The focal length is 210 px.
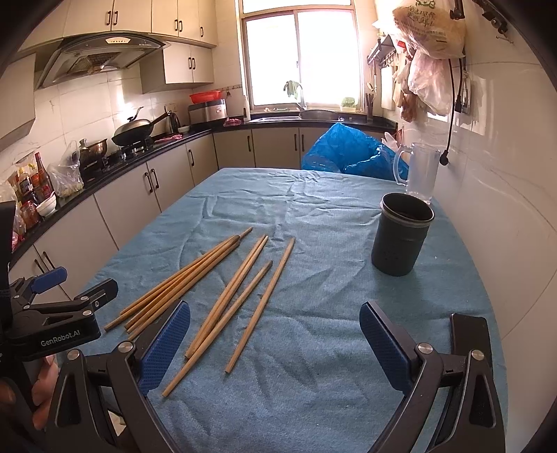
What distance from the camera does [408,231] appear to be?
0.23 m

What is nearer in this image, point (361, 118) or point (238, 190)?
point (238, 190)

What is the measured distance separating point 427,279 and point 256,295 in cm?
26.0

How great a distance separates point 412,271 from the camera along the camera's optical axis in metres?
0.28

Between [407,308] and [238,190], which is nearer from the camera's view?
[407,308]

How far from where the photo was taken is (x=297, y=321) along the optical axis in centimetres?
24.0

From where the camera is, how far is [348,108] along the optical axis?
1644mm

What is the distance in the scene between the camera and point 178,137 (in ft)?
4.30

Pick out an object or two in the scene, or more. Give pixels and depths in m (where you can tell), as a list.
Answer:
- dark grey cylindrical holder [400,237]: 0.243 m
- table [313,401]: 0.159 m
- blue plastic bag [348,153]: 0.815 m
- clear glass mug [420,174]

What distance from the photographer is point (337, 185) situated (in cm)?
54.5

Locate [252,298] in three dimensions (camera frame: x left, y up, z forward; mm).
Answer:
(28, -74, 272)

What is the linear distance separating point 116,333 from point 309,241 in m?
0.34

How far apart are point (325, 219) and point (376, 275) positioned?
163mm

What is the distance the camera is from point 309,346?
21.0 cm

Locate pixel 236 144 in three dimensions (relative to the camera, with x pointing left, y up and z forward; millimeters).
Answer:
(306, 789, 1589)

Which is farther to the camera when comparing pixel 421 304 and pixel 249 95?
pixel 249 95

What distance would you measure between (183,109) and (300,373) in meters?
2.41

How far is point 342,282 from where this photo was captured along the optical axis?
284mm
